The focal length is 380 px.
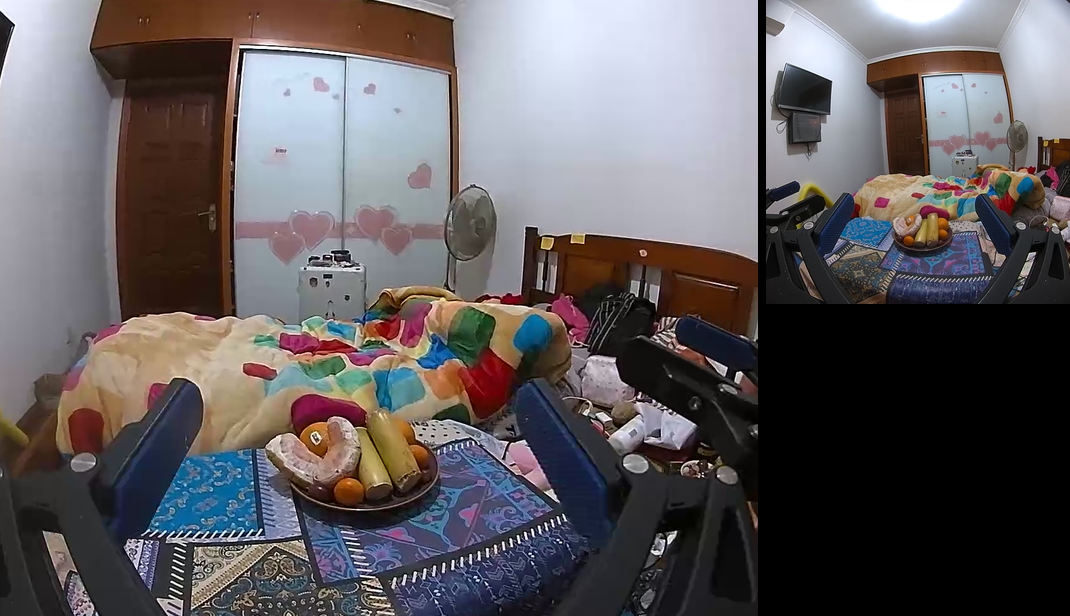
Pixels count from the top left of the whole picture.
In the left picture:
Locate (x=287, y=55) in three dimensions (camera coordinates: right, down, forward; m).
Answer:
(-0.577, -1.597, 1.993)

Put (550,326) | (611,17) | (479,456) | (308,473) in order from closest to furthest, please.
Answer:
(308,473), (479,456), (550,326), (611,17)

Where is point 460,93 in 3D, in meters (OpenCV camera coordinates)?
(0.593, -1.501, 2.346)

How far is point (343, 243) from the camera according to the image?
2371 mm

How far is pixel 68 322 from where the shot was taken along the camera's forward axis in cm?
168.6

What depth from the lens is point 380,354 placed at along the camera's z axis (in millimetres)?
1050

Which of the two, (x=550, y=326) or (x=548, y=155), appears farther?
(x=548, y=155)

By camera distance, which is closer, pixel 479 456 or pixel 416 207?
pixel 479 456

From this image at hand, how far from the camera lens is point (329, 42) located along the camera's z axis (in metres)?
2.010

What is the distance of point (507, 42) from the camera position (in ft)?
5.820

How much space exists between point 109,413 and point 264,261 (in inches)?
66.27

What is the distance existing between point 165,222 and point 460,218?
2.105 m

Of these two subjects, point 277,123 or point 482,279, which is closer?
point 277,123

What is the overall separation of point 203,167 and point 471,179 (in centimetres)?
193.7

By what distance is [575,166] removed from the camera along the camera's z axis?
153.6cm

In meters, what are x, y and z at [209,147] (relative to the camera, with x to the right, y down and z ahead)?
(-1.270, -1.180, 2.460)

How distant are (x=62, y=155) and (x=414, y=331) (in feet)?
6.994

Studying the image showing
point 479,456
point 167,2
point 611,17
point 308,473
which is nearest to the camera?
point 308,473

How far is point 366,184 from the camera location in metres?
2.343

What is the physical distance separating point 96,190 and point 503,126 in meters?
2.788

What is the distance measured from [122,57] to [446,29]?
2.353m

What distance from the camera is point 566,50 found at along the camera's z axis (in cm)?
139.3

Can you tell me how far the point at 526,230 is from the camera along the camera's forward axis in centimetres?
186.7
